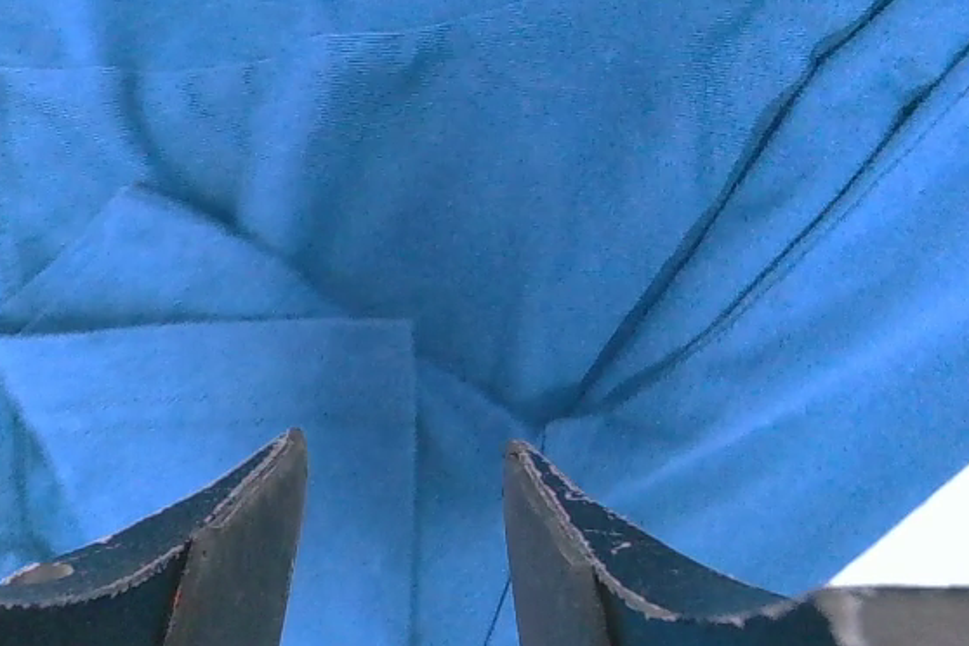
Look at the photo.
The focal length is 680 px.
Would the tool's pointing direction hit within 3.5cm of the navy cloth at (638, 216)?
No
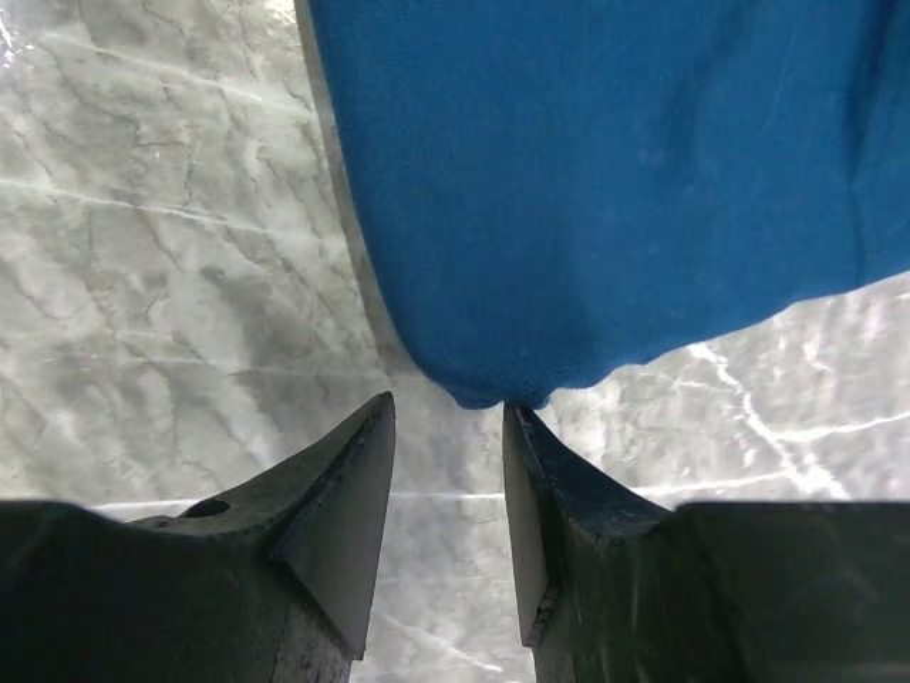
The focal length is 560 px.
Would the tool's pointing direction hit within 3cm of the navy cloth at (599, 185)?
No
